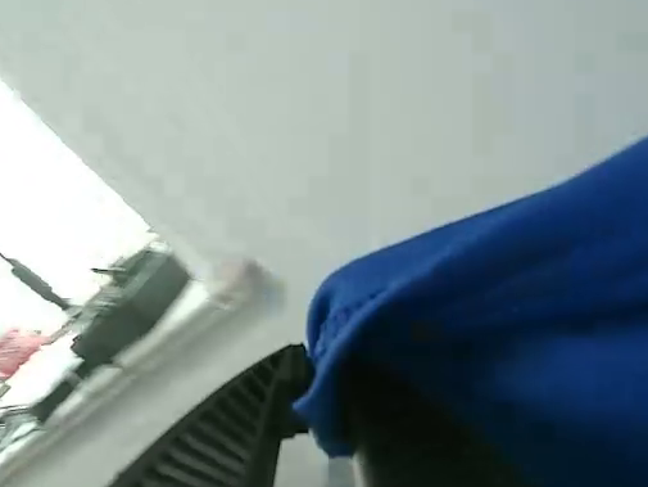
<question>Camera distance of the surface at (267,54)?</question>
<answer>That's 0.497 meters.</answer>
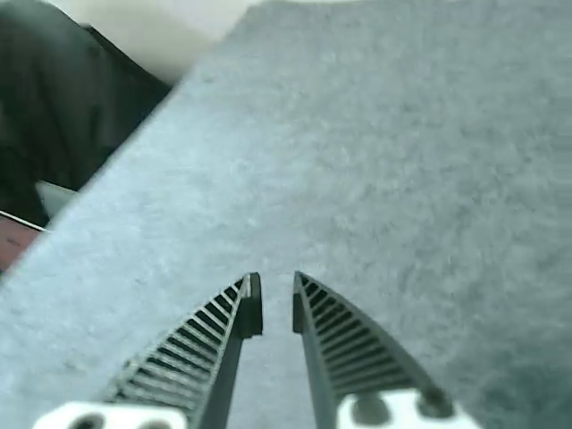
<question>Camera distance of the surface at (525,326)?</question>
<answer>That's 0.235 meters.</answer>
